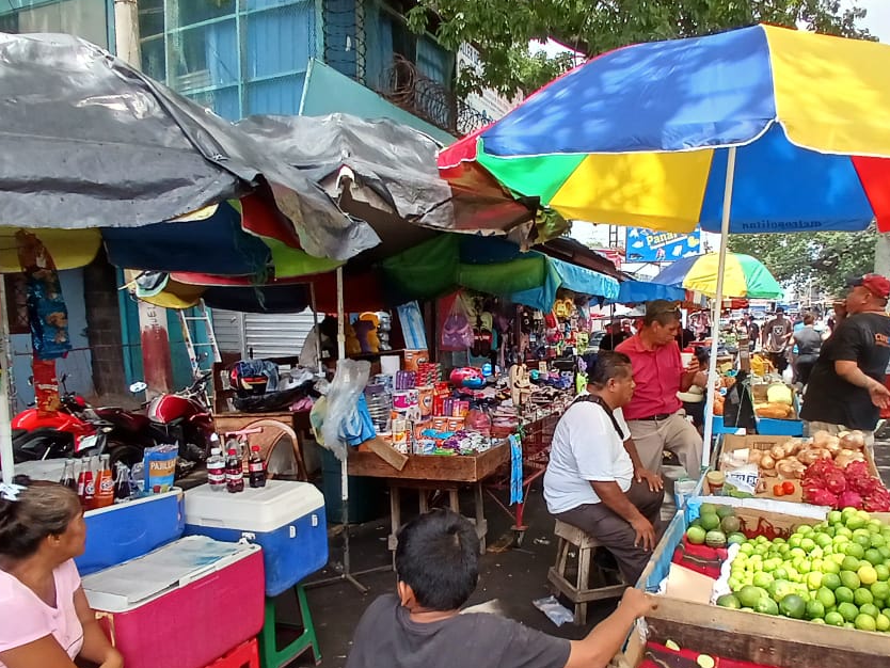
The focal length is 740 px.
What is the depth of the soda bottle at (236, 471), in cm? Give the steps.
Edges: (232, 443), (236, 492)
True span ≈ 25.3 cm
Span in the image = √((236 − 232)² + (492 − 443)²) = 49 px
Depth = focal length × true span / span in the image = 740 × 25.3 / 49 = 382.1 cm
